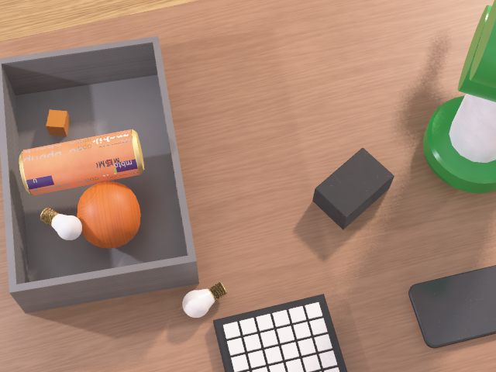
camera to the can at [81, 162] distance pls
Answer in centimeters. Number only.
91.6
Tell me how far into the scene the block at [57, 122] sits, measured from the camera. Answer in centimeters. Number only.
101.3
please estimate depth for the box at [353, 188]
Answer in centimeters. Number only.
96.8
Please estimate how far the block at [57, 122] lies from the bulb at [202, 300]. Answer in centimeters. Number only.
29.4
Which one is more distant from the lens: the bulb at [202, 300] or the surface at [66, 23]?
surface at [66, 23]
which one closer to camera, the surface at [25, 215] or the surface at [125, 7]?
surface at [25, 215]
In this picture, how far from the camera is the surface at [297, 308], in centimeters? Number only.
92.4
